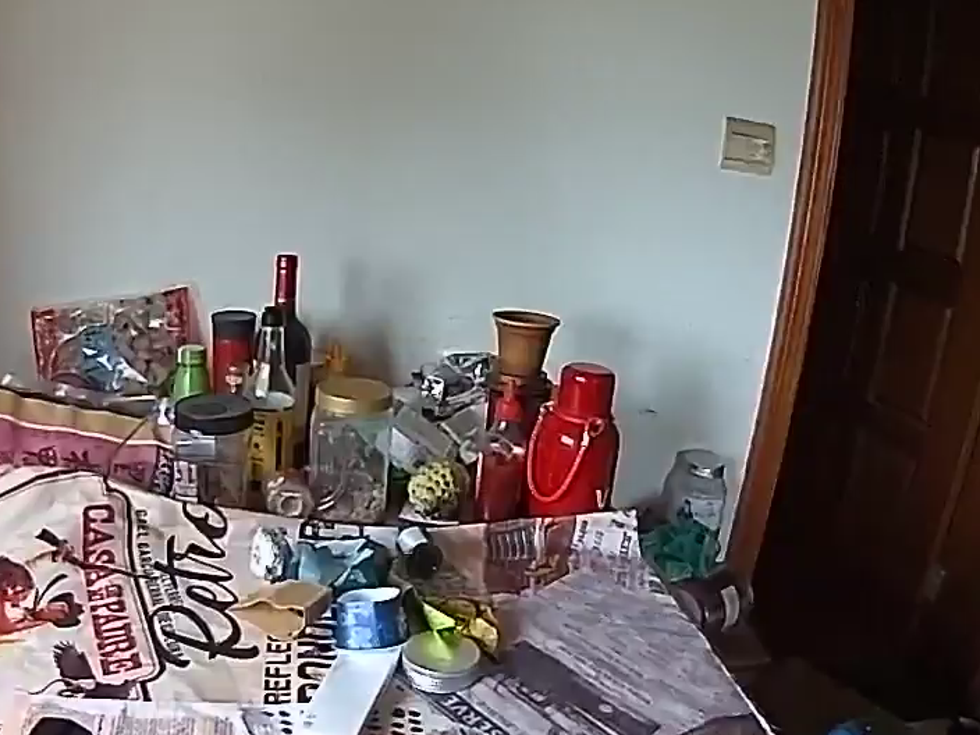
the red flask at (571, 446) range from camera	99 centimetres
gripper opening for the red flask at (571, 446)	11 centimetres
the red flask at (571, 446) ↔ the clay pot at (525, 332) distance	16 centimetres
